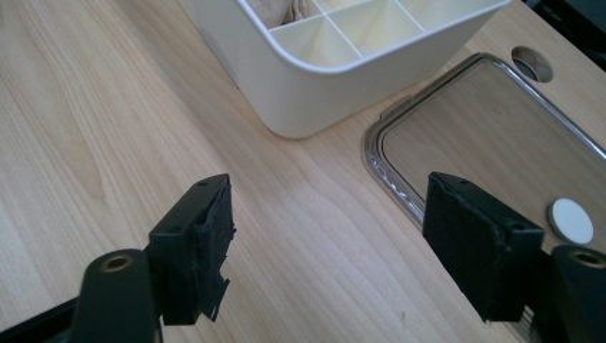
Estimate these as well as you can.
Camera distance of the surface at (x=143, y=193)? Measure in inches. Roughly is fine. About 7 inches.
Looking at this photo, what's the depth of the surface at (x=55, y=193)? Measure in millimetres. Roughly 168 millimetres.
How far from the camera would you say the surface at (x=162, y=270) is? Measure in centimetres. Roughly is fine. The camera is 7 centimetres from the surface at (x=162, y=270).
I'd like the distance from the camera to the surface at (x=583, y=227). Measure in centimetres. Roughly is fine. Its depth is about 24 centimetres.
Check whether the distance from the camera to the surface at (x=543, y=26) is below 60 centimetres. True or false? true
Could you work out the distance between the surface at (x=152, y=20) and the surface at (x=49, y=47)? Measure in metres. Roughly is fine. ~0.07 metres
